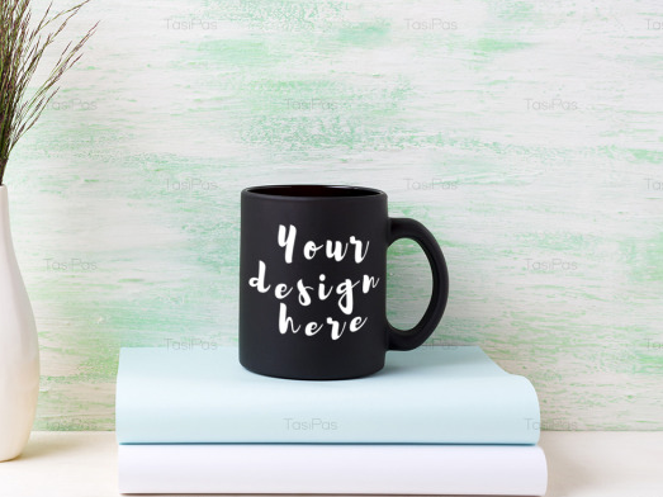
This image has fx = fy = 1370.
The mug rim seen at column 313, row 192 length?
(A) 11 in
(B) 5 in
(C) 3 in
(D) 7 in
(C) 3 in
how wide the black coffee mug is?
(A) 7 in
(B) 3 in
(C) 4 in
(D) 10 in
(C) 4 in
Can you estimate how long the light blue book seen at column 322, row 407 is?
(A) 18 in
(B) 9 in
(B) 9 in
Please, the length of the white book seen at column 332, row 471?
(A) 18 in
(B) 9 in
(B) 9 in
